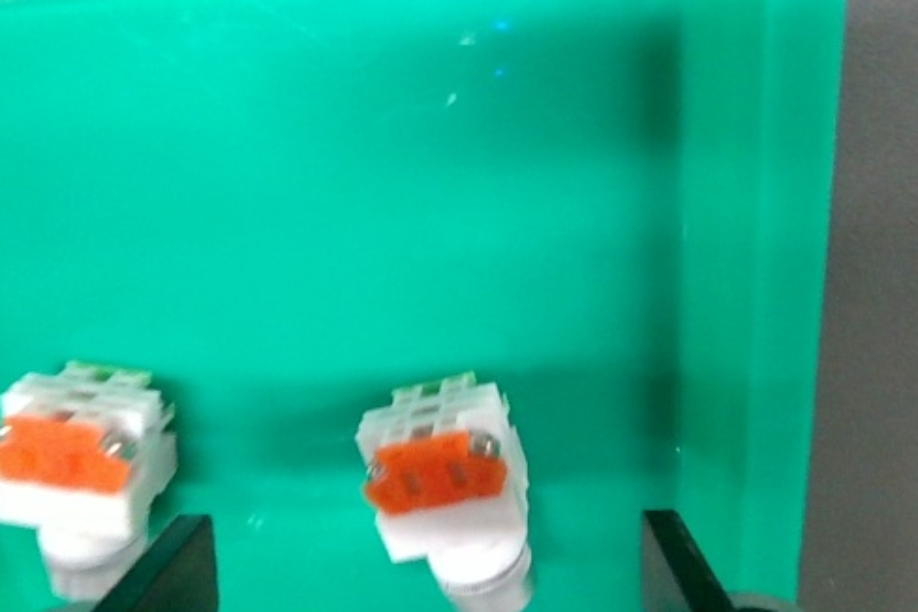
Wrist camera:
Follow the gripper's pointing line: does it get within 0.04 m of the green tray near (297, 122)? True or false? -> False
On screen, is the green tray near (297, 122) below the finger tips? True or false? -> False
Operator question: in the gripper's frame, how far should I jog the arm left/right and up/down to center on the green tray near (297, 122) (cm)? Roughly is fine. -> Left 3 cm, up 10 cm
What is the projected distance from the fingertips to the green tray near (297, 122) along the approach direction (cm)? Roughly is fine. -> 2 cm
